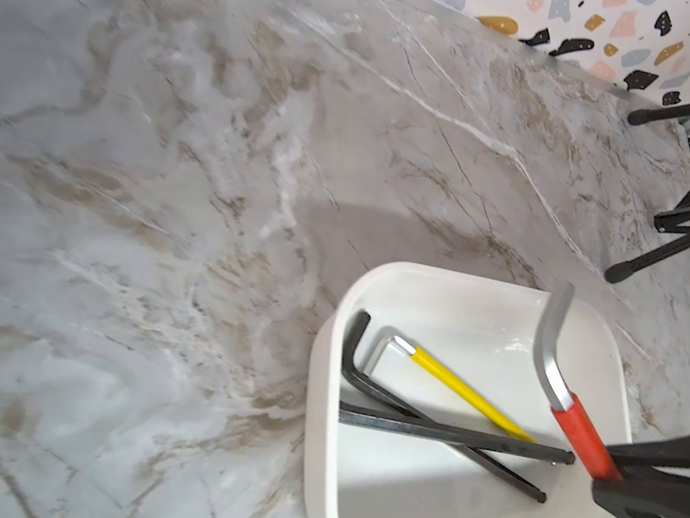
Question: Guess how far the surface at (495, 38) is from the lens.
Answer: 44.9 centimeters

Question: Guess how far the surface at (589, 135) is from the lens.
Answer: 48.2 centimeters

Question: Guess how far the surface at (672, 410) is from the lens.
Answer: 42.5 centimeters

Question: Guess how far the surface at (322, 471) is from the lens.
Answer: 21.2 centimeters

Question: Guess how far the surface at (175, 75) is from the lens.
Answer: 30.1 centimeters

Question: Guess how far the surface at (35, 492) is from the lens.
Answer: 22.2 centimeters

